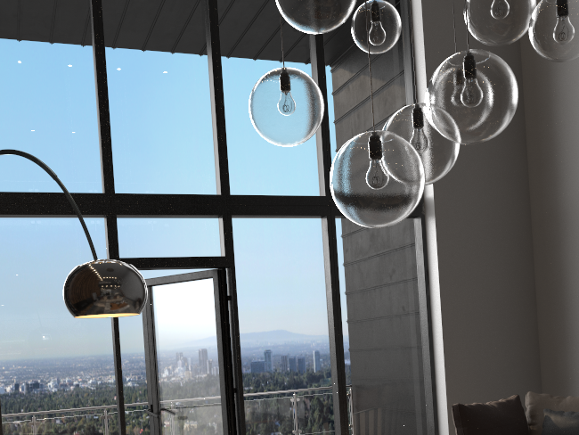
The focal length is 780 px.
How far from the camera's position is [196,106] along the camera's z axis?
622 centimetres

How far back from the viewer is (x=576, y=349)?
6.15 meters

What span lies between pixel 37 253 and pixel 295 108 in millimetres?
3680

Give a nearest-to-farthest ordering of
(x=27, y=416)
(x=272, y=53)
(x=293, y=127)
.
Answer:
(x=293, y=127)
(x=27, y=416)
(x=272, y=53)

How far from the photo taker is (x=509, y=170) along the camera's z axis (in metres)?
6.79

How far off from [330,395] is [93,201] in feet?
7.67

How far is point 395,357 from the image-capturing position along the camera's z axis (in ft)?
21.0

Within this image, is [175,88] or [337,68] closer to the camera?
[175,88]

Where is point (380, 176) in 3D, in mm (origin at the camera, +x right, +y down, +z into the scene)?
(216, -93, 1875)

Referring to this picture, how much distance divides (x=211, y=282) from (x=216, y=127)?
3.81 feet

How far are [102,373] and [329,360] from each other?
1.78 m

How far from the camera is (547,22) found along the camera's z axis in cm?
221

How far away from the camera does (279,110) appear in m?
2.46

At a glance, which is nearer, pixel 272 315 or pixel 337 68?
pixel 272 315

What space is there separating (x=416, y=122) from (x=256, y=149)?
409 cm

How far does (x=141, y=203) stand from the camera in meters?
5.83

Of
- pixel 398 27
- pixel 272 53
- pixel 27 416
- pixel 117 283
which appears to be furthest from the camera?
pixel 272 53

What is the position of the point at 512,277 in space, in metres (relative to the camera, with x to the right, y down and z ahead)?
(1.91, 0.51, 6.62)

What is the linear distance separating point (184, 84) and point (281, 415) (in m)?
2.65

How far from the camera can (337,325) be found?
6175mm

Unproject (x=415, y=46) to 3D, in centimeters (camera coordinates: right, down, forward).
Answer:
(106, -140, 683)

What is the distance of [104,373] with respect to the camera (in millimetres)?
5608

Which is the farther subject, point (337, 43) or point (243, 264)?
point (337, 43)
